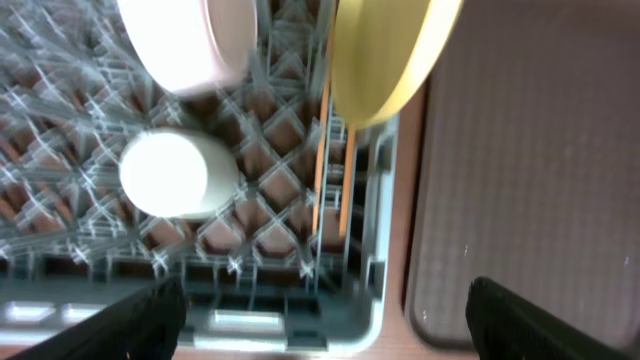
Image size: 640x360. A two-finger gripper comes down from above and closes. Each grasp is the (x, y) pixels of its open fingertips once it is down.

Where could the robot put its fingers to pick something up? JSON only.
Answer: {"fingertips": [[179, 227], [189, 122]]}

